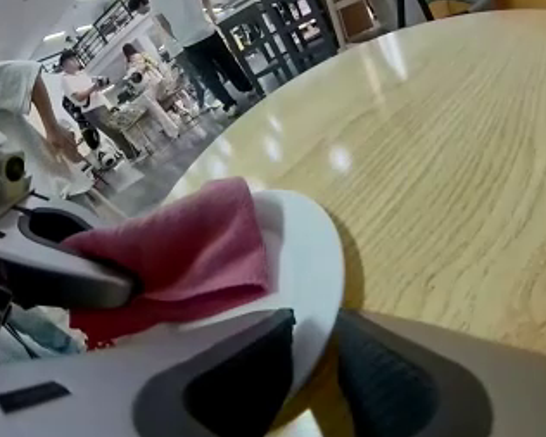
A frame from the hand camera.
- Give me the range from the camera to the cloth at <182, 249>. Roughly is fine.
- 7in
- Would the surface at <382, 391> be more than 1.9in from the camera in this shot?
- yes
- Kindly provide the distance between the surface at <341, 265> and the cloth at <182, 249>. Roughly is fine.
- 4in
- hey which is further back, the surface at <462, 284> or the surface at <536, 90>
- the surface at <536, 90>
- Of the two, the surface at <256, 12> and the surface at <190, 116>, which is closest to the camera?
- the surface at <256, 12>
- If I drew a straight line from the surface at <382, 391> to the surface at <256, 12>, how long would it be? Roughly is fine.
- 97in
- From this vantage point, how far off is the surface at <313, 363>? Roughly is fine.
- 4in
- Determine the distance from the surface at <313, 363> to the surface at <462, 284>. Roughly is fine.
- 3in
